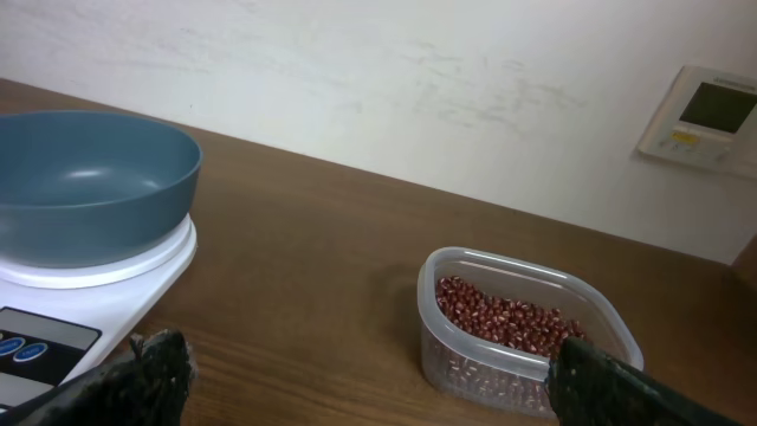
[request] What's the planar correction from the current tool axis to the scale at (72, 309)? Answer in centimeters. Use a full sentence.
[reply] To center the scale at (72, 309) on the tool axis, the gripper moves 20.7 centimeters left and 9.7 centimeters down.
